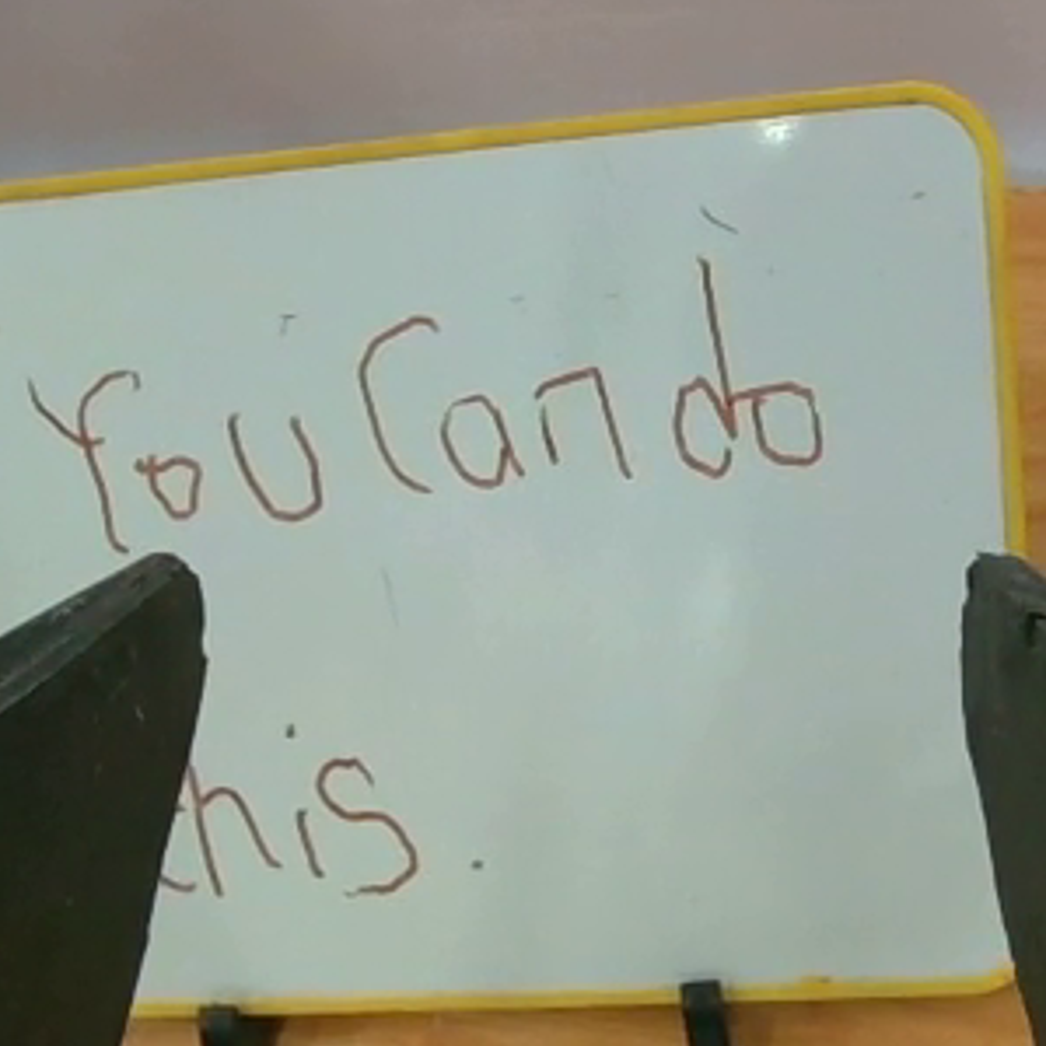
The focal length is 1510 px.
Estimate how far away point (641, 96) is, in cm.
77.7
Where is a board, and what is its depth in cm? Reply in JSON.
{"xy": [536, 393], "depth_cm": 44.3}
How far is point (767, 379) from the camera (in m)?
0.434
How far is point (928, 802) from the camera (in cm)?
45.3
